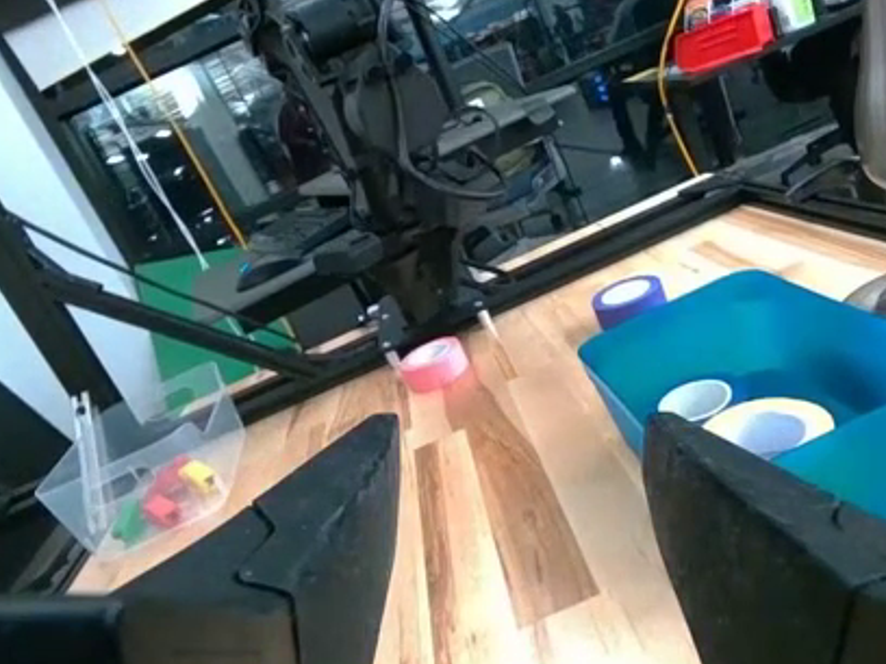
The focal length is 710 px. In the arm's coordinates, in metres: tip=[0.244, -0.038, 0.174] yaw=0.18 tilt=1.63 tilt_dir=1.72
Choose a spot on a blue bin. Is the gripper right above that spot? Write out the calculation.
Blue bin: pixel (758, 330)
Going straight down, the gripper lands: below the picture
Error right in the picture ≈ 0.129 m
Error up in the picture ≈ 0.330 m
Picture right, in the arm's axes = (cos(yaw), sin(yaw)) = (cos(0.18), sin(0.18)) = (0.984, 0.179)
Picture up, in the arm's axes = (-sin(yaw), cos(yaw)) = (-0.179, 0.984)
Move = error right × picture right + error up × picture up = 0.129 × (0.984, 0.179) + 0.330 × (-0.179, 0.984) = (0.068, 0.348) m
Target = tip + move = (0.244, -0.038) + (0.068, 0.348) = (0.312, 0.310) m
Length of the move = √(0.068² + 0.348²) = 0.355 m
Lined up (within 0.02 m)? 0.355 ≥ 0.02, so no
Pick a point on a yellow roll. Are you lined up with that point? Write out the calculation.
Yellow roll: pixel (767, 426)
Going straight down, the gripper lands: below the picture
Error right in the picture ≈ 0.085 m
Error up in the picture ≈ 0.203 m
Picture right, in the arm's axes = (cos(yaw), sin(yaw)) = (cos(0.18), sin(0.18)) = (0.984, 0.179)
Picture up, in the arm's axes = (-sin(yaw), cos(yaw)) = (-0.179, 0.984)
Move = error right × picture right + error up × picture up = 0.085 × (0.984, 0.179) + 0.203 × (-0.179, 0.984) = (0.047, 0.215) m
Target = tip + move = (0.244, -0.038) + (0.047, 0.215) = (0.291, 0.177) m
Length of the move = √(0.047² + 0.215²) = 0.220 m
Lined up (within 0.02 m)? 0.220 ≥ 0.02, so no
